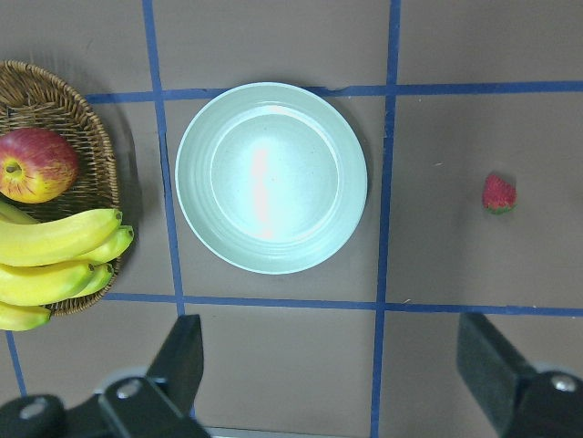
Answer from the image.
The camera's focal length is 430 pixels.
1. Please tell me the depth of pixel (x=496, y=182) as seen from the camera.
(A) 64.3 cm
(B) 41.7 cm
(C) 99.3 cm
(B) 41.7 cm
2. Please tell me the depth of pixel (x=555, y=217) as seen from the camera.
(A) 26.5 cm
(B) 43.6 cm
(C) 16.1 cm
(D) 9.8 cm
(B) 43.6 cm
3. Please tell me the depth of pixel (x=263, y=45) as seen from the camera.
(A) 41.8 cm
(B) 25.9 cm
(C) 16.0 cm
(A) 41.8 cm
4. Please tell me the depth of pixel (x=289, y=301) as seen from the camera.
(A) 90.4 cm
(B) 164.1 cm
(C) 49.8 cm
(C) 49.8 cm
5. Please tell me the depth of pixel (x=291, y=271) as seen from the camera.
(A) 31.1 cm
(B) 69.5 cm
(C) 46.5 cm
(C) 46.5 cm
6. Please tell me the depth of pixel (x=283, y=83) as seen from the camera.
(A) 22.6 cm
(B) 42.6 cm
(B) 42.6 cm
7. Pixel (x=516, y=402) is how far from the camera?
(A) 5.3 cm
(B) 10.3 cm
(B) 10.3 cm
